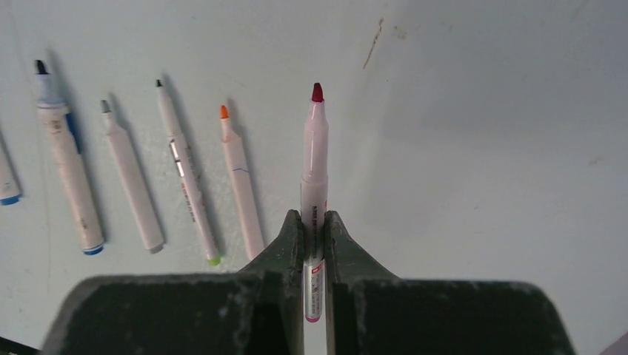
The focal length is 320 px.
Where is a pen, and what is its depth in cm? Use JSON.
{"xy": [179, 148], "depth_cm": 19.5}
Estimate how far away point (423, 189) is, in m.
0.20
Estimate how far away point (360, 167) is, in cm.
19.4
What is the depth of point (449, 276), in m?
0.22
